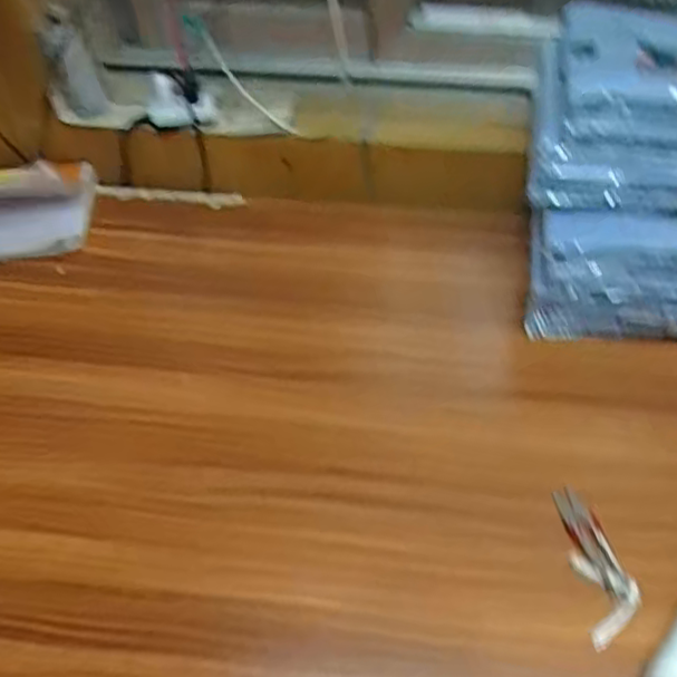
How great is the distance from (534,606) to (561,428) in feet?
0.552

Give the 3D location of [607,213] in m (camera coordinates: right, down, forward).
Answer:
(0.243, -0.113, 0.643)

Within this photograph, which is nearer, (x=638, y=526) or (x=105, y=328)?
(x=638, y=526)

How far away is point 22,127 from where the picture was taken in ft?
3.014

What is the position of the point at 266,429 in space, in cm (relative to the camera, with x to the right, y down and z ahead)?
(-6.4, 8.3, 66.1)

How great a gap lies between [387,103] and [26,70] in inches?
15.84

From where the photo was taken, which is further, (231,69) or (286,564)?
(231,69)

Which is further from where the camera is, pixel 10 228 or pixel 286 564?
pixel 10 228

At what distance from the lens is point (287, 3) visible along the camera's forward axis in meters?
0.852

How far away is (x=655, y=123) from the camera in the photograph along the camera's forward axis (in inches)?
23.84

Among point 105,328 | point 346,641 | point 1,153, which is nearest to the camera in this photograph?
point 346,641

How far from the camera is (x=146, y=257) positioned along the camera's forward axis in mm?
835

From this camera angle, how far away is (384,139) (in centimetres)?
85.9

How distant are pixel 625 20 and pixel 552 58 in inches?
3.26

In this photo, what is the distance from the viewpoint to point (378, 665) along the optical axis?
20.41 inches

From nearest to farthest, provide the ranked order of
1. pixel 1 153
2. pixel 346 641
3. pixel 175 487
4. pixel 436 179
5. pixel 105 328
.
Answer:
pixel 346 641
pixel 175 487
pixel 105 328
pixel 436 179
pixel 1 153

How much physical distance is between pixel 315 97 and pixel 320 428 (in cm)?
40.8

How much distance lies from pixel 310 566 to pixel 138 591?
13.1 cm

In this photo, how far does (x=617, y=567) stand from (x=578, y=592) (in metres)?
0.041

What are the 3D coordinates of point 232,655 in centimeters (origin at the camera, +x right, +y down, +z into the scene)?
(-7.7, 23.2, 53.1)

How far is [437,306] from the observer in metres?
0.758

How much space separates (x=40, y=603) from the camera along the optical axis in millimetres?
571

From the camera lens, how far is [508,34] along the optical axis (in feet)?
2.585
